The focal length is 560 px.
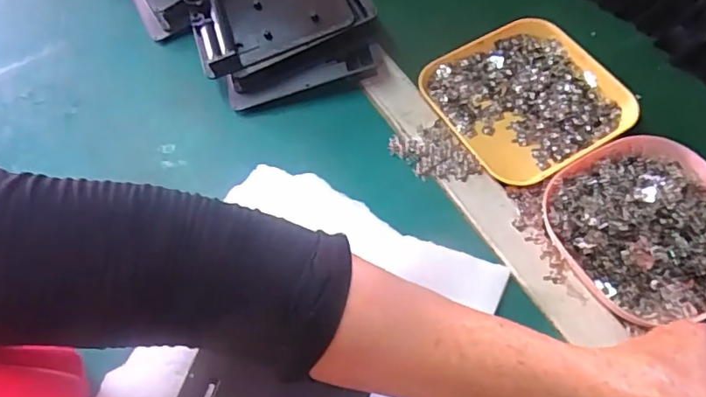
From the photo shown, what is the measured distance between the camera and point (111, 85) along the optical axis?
51.3cm

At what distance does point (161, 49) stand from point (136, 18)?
0.047 meters

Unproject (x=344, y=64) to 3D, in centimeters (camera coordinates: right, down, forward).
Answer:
(-0.7, -11.3, 47.0)

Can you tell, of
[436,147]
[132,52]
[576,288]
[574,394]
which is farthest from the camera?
[132,52]

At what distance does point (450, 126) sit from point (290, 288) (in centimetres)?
25.2

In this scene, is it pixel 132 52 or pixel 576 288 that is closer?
pixel 576 288

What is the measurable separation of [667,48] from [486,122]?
0.613 feet

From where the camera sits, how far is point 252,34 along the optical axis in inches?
18.99

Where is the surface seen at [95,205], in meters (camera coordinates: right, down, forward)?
(-0.111, 0.003, 0.248)

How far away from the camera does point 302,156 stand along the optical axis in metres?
0.481

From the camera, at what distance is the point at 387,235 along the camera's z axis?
40.4 centimetres

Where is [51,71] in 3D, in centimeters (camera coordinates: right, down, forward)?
(-27.1, -11.5, 51.9)

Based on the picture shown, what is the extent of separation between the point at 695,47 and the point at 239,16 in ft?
1.278

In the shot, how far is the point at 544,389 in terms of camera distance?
24.2 cm

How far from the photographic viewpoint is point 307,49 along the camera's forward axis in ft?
1.557

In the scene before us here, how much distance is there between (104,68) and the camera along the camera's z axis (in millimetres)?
521

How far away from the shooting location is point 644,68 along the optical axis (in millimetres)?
482

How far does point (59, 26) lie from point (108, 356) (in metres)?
0.341

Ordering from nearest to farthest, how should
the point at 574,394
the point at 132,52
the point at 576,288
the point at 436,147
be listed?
the point at 574,394
the point at 576,288
the point at 436,147
the point at 132,52

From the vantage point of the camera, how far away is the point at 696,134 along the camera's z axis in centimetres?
44.6

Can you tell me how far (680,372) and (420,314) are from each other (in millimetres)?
122

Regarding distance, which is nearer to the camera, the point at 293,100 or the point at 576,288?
the point at 576,288

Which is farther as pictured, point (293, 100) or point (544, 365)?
point (293, 100)
